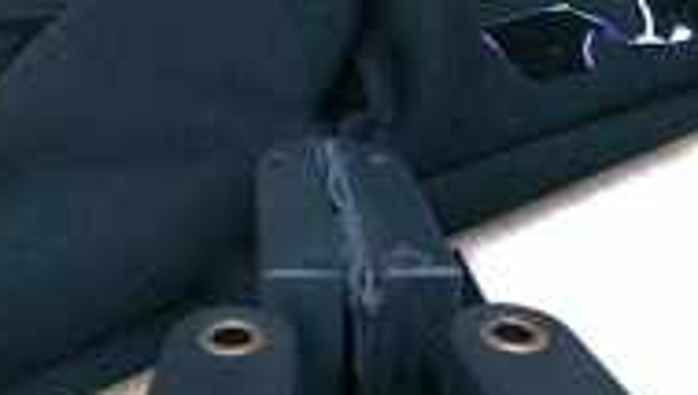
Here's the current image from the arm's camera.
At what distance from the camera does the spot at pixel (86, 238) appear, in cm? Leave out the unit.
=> 11.1
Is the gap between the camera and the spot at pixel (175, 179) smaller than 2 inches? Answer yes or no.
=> no
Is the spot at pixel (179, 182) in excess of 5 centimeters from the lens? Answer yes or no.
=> yes
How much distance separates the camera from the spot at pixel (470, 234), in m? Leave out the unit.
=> 0.143
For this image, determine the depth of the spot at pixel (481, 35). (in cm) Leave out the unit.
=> 14.5
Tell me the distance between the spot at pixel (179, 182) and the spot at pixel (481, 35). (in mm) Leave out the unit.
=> 61
